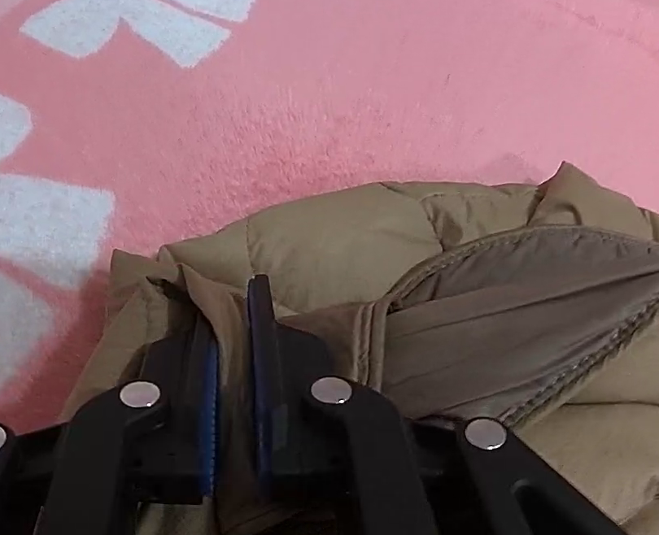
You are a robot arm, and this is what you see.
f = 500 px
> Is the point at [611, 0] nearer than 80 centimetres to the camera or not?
Yes
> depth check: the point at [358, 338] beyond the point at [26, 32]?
No
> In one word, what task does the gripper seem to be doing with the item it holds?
Folding
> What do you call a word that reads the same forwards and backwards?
A palindrome
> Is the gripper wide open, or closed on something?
Closed on some fabric
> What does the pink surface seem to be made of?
It seems to be made of a soft, fuzzy, plush fabric.
